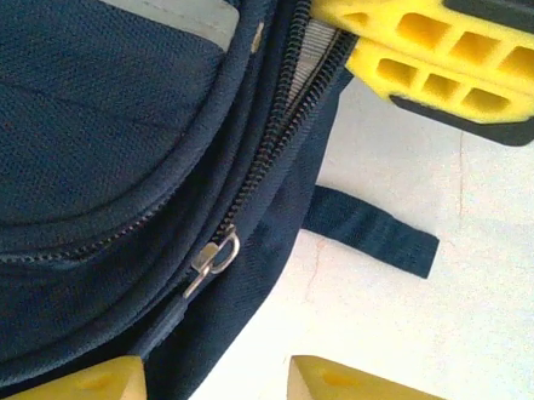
Given the gripper's current pointing direction, how far ahead of the fingertips is the dark navy fabric backpack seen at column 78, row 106?
[A] 3.1 centimetres
[B] 1.5 centimetres
[C] 6.1 centimetres
[D] 12.1 centimetres
A
The dark navy fabric backpack relative to the end effector axis, up/down, as seen from the wrist camera?
[A] 4.7 centimetres down
[B] 4.7 centimetres up
B
Where along the depth axis is the navy strap, counting from the camera?
[A] 35.7 centimetres
[B] 11.3 centimetres
[C] 16.6 centimetres
[D] 24.3 centimetres
D
Relative to the gripper, how far over to the left or right is the dark navy fabric backpack?
[A] 3.0 centimetres left
[B] 3.0 centimetres right
A
is the navy strap on the gripper's right side
[A] Yes
[B] No
A
